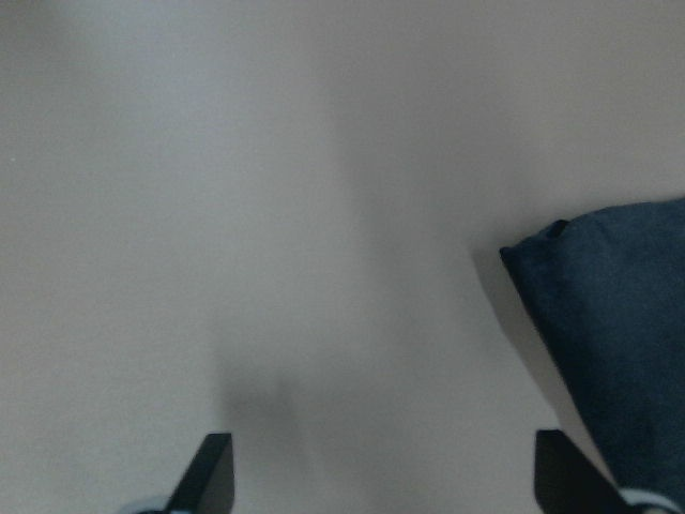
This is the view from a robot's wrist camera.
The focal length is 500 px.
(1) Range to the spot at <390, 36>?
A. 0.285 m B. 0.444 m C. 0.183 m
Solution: A
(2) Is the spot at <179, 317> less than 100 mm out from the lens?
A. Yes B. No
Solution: B
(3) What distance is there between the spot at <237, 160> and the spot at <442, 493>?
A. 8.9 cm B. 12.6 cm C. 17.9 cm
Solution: C
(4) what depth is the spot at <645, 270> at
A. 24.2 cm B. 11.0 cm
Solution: A
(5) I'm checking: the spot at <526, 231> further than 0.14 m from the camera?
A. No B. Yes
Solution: B
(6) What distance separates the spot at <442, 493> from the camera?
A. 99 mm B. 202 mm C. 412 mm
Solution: B
